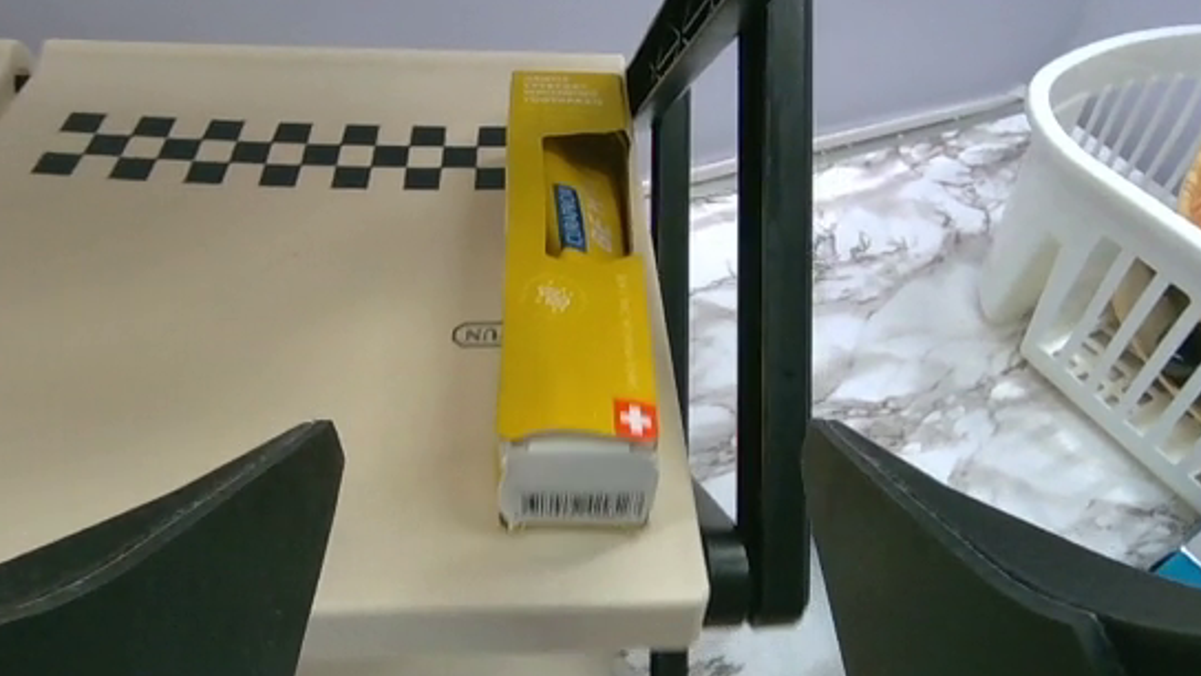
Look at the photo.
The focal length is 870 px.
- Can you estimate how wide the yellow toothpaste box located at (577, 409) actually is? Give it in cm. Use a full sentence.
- A grasp on the yellow toothpaste box located at (577, 409) requires a jaw opening of about 3.5 cm.
